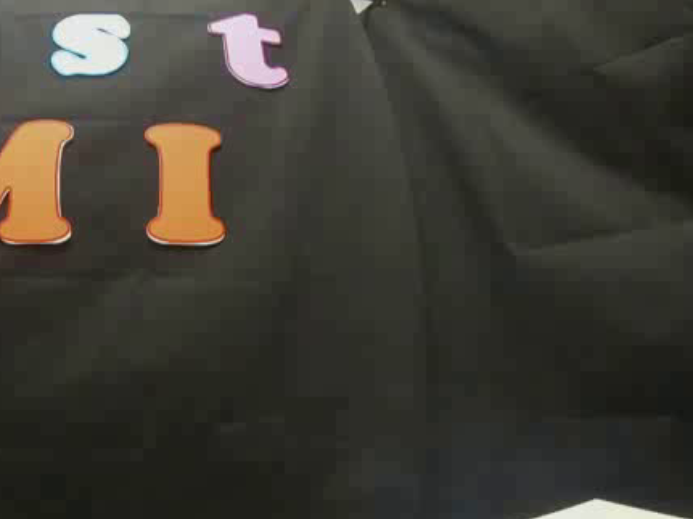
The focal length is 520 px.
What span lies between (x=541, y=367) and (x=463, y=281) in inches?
11.60

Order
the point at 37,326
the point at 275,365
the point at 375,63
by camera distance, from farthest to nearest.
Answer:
the point at 375,63 > the point at 275,365 > the point at 37,326

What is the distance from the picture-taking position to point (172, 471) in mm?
1028

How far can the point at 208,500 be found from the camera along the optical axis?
1046 millimetres

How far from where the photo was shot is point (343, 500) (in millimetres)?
1155

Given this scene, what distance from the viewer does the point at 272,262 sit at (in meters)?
1.205

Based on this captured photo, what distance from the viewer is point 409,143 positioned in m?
1.374

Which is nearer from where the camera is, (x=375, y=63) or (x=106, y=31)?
(x=106, y=31)

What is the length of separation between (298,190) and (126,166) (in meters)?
0.417

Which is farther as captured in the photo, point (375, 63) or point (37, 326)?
point (375, 63)

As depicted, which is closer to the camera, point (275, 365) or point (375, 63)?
point (275, 365)

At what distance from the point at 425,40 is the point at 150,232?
1.022 m

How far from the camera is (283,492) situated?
1.113 metres

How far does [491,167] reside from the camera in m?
1.224

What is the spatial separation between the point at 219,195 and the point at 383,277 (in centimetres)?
45.1

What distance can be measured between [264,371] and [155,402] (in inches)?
10.34

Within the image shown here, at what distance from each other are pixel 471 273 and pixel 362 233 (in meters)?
0.290

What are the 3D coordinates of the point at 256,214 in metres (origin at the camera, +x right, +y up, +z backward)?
(-0.209, 0.122, -1.217)

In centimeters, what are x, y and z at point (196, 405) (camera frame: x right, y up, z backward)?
(-32.5, -37.5, -107.8)

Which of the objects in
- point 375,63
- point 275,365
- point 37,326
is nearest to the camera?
point 37,326

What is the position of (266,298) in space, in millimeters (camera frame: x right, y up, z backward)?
(-186, -102, -1183)

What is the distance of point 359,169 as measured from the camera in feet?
4.352

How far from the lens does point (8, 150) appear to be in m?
1.019
